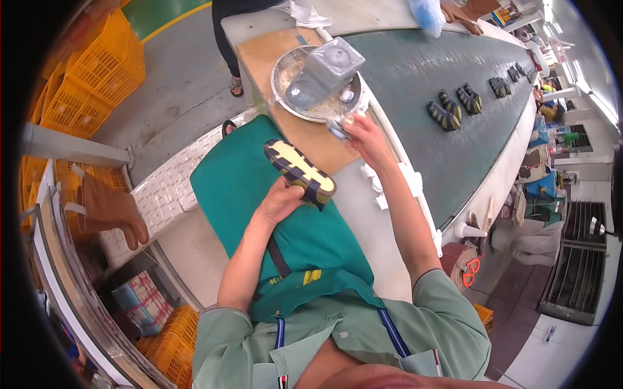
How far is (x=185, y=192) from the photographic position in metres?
0.751

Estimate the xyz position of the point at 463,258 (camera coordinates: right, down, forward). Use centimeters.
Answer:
(49.5, 23.8, 55.4)

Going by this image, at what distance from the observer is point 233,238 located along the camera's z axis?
522mm

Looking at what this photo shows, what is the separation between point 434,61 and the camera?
687mm

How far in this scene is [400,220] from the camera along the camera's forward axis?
0.387 meters

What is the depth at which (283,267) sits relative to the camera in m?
0.392

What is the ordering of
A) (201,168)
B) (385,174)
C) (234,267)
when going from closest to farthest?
(234,267)
(385,174)
(201,168)

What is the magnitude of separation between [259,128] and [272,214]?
0.900 ft

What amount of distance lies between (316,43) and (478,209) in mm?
937

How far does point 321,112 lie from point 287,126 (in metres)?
0.093

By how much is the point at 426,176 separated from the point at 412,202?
360 mm

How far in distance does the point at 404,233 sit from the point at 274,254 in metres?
0.277

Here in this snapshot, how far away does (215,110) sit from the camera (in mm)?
1080

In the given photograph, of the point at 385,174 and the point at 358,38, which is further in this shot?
the point at 358,38

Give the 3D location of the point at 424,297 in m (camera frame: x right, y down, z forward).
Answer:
(0.159, 0.169, 0.255)

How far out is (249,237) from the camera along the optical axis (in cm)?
36.8

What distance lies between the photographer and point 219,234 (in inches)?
21.08

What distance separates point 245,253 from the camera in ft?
1.184

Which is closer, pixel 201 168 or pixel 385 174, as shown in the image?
pixel 385 174

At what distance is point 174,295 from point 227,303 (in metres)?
1.113

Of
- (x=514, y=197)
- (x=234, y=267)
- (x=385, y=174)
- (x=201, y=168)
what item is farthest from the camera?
(x=514, y=197)

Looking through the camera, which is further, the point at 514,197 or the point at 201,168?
the point at 514,197

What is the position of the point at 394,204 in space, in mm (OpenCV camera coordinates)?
(145, 26, 399)
